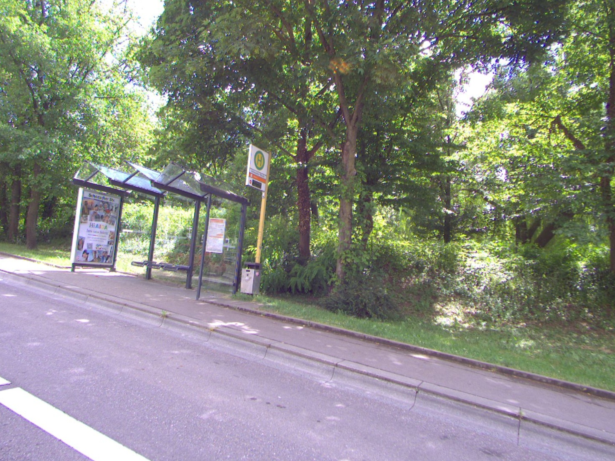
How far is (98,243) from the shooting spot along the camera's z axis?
11293mm

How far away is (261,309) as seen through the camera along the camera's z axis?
27.4ft

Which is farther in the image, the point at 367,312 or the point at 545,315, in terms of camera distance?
the point at 545,315

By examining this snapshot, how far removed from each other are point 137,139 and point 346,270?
16102 millimetres

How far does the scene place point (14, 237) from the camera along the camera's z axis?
59.3 ft

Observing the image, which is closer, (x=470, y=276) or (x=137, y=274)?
(x=137, y=274)

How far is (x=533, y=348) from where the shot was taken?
27.4 ft

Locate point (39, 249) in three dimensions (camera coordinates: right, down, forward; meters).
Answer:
(-11.07, 0.75, 16.22)

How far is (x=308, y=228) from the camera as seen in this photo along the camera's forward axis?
13849mm

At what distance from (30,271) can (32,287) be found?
1.89m

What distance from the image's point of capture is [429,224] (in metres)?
20.9

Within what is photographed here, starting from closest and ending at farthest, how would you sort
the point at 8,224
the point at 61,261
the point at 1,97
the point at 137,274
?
the point at 137,274 → the point at 61,261 → the point at 1,97 → the point at 8,224

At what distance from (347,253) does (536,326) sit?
186 inches

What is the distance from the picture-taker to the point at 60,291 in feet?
25.4

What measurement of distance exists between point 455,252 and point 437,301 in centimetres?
281

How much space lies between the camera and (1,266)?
954cm

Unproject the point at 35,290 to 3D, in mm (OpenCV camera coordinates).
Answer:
(-5529, 1178, 7961)

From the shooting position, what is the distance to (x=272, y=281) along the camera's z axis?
1181 cm

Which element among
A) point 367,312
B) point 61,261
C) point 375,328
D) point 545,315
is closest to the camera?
point 375,328

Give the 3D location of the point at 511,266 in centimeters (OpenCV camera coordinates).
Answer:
(621, 107, 1313)

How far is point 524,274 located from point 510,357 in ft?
22.5

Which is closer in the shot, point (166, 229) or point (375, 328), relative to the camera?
point (375, 328)

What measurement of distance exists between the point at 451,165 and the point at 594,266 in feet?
18.0
